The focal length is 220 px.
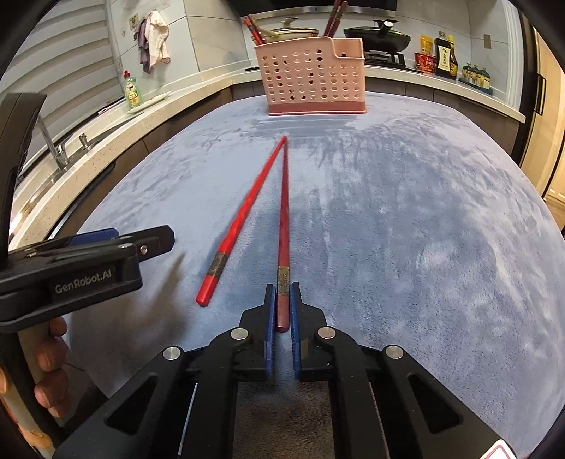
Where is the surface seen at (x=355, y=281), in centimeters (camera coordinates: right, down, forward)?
(4.2, 2.6, 12.3)

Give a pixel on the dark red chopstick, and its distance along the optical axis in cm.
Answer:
(284, 211), 17.0 cm

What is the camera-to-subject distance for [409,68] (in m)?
0.57

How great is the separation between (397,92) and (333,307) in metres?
0.84

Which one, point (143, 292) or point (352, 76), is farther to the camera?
point (352, 76)

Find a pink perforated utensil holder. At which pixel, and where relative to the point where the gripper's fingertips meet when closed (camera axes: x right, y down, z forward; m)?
(311, 77), offset (0.045, -0.303, 0.164)

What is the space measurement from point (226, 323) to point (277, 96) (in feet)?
1.24

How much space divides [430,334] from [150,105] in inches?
34.46

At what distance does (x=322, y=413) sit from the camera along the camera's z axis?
0.08 meters

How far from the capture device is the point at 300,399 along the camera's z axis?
8.3 cm

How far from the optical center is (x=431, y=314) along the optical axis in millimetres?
98

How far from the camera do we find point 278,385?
0.294ft

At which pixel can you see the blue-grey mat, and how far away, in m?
(423, 230), 0.137 m

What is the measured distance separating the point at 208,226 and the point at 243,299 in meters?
0.08

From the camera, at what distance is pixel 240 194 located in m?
0.20

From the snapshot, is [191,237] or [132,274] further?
[191,237]

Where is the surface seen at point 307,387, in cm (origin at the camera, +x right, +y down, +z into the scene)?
(1.1, 7.2, 8.7)

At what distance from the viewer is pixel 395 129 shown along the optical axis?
0.26 metres

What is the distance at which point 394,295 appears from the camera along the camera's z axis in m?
0.11

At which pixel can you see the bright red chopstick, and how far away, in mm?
(244, 215), 173 mm

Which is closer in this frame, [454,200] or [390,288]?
[390,288]
